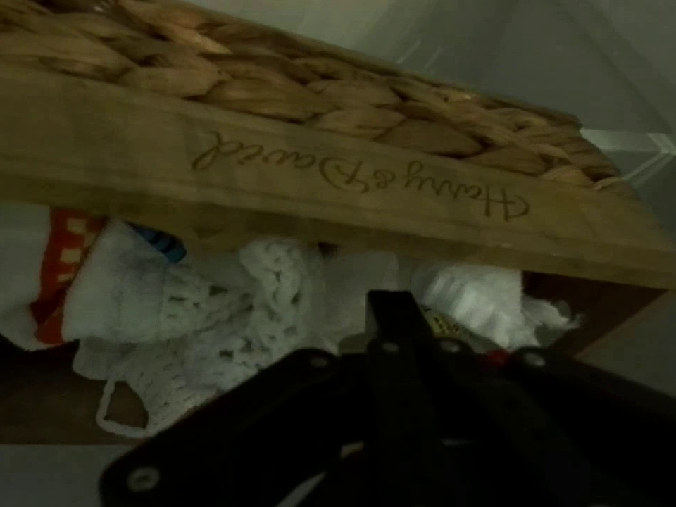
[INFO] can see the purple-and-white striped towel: no
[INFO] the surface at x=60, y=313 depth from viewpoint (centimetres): 19.8
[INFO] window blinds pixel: window blinds not found
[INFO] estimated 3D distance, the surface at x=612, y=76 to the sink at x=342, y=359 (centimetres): no sink in this image
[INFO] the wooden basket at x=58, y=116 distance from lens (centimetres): 13.8
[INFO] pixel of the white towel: x=9, y=274
